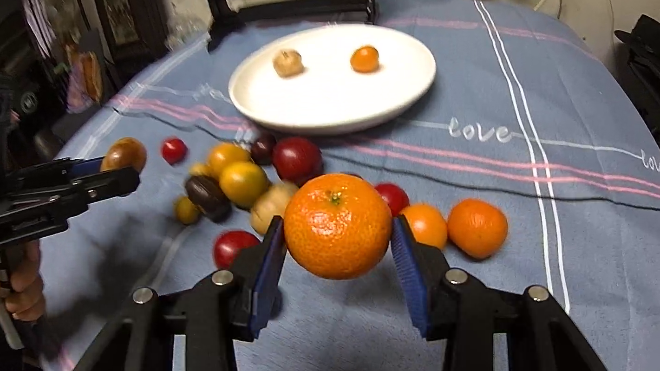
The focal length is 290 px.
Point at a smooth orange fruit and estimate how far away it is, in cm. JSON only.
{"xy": [335, 219], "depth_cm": 10.4}
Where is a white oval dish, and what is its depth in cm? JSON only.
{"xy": [327, 99], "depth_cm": 33.5}
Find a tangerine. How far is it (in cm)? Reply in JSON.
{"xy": [426, 221], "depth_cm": 17.3}
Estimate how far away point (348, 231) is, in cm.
10.2
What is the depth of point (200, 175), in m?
0.23
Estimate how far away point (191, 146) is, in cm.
30.8
